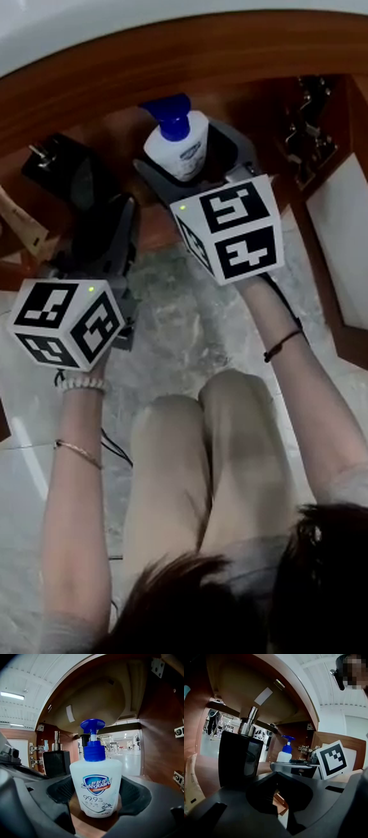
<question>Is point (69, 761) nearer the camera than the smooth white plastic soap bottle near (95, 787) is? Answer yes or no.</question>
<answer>No</answer>
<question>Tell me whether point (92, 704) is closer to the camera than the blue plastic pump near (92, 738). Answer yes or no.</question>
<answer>No</answer>
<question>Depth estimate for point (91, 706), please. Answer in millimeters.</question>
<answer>148 mm</answer>
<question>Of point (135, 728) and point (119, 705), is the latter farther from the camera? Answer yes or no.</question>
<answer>No</answer>
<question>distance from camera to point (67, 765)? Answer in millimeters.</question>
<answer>137 mm</answer>
